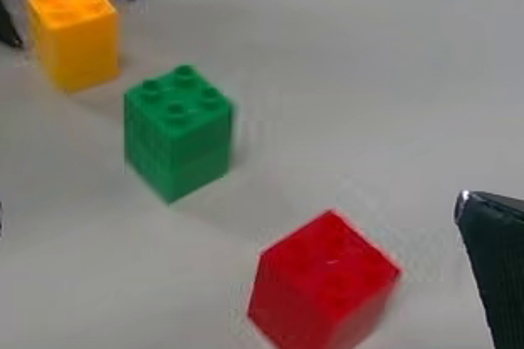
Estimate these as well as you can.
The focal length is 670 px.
**In this gripper camera view, is the red cube at [326, 282] too wide to fit between fingers that open to 10 cm?
[A] Yes [B] No**
[B]

**Judging by depth from the camera, is the yellow cube at [71, 14] farther or closer than the red cube at [326, 282]?
[A] farther [B] closer**
[A]

**With the green cube at [180, 118] as reference, choose right or left: where is the red cube at [326, 282] in the image?
[A] left [B] right**
[B]

**Direction check: does moving the yellow cube at [71, 14] to the green cube at [180, 118] mean going left or right in the image?
[A] right [B] left**
[A]

**The red cube at [326, 282] doesn't move. Which direction in the frame, up or down, does the yellow cube at [71, 14] have to travel to reach it?
[A] up [B] down**
[B]

